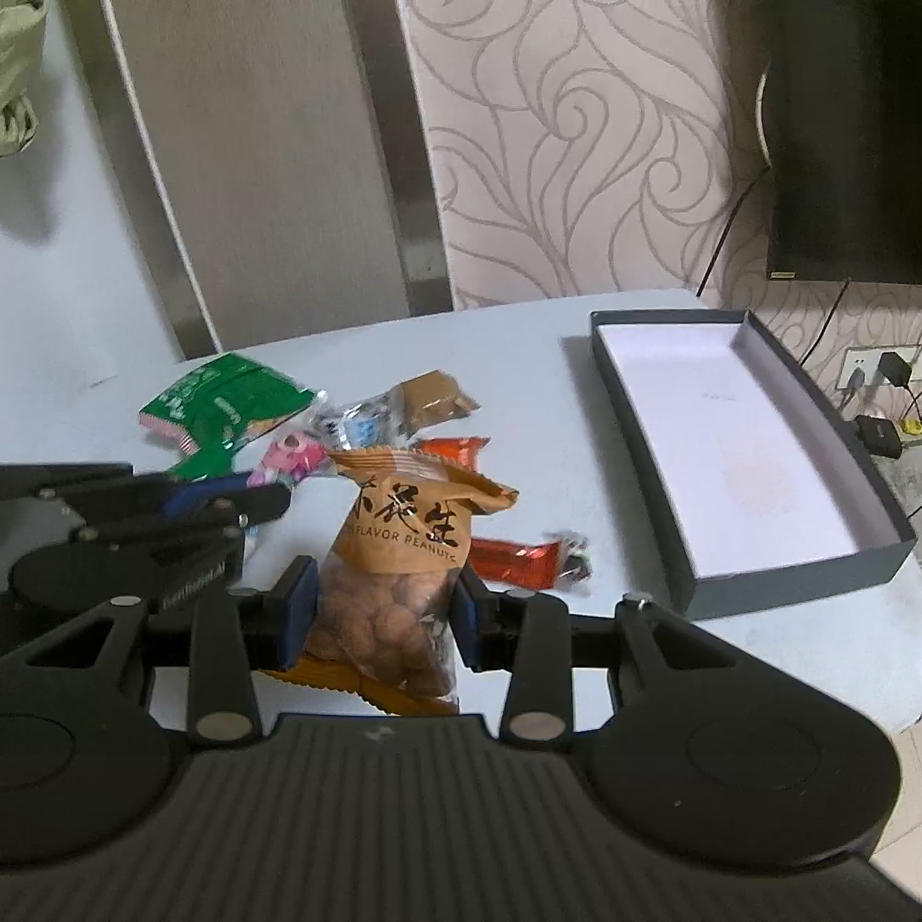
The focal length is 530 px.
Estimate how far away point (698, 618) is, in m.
0.24
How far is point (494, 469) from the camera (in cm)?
38.3
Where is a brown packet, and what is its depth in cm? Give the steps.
Location: (401, 549)
Edges: (365, 674), (429, 456)
Size in pixels = √((429 - 365)² + (674 - 456)²) = 227 px
Physical size ≈ 5.9 cm
Depth = focal length × physical size / size in pixels = 530 × 5.9 / 227 = 13.8 cm
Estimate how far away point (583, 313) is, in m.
0.55
